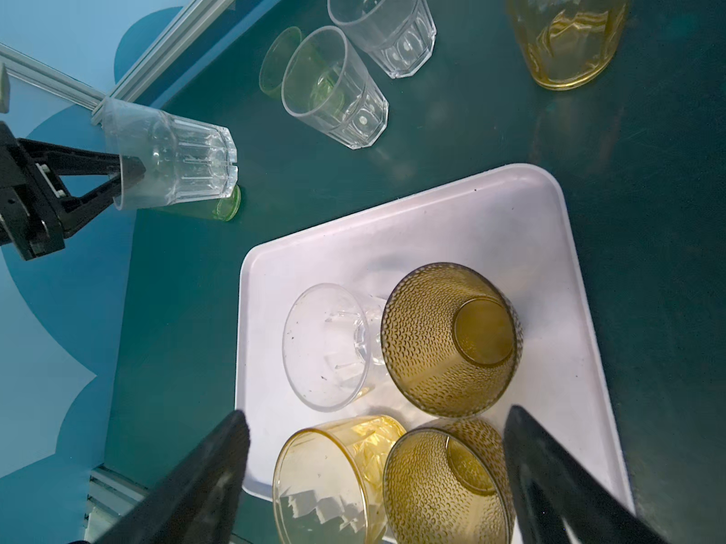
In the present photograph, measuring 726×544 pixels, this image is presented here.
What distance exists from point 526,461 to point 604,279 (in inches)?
7.19

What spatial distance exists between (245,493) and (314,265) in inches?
10.58

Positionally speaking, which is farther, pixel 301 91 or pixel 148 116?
pixel 301 91

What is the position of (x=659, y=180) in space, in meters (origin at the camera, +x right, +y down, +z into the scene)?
(0.201, -0.058, 0.202)

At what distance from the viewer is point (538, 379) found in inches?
8.89

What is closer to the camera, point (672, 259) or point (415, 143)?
point (672, 259)

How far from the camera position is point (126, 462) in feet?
1.805

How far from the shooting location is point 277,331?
384 millimetres

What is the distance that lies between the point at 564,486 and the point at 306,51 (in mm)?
354

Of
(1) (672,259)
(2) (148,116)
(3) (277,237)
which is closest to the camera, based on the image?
(1) (672,259)

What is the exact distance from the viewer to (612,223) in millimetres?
213

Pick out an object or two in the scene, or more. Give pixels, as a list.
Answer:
- clear faceted tumbler [176, 156]

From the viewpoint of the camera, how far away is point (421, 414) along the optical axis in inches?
10.64

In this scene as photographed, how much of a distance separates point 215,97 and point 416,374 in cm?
60.4

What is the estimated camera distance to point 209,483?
7.8 cm

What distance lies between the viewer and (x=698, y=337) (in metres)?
0.184

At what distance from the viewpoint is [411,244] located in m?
0.297

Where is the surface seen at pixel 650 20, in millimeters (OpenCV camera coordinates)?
(212, -173, 214)
